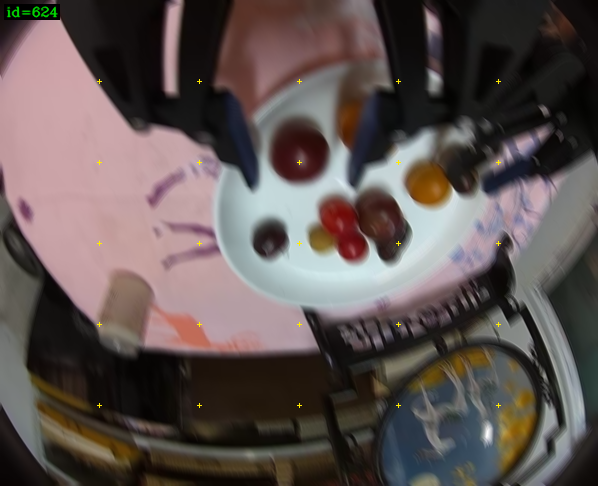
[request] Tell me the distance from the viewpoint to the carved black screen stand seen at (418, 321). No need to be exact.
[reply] 33 cm
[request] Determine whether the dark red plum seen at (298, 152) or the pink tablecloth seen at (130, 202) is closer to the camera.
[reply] the dark red plum
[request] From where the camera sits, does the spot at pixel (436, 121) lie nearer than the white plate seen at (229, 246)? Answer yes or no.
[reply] yes
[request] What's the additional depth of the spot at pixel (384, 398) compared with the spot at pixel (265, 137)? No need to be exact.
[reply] 73 cm
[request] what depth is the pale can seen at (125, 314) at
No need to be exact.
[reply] 19 cm
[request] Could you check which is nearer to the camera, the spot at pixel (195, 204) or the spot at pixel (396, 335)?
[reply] the spot at pixel (195, 204)
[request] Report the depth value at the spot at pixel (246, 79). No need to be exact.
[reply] 12 cm
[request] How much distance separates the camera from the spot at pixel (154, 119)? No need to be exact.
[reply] 6 cm
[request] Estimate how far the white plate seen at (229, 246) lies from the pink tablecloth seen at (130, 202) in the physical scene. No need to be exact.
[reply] 10 cm
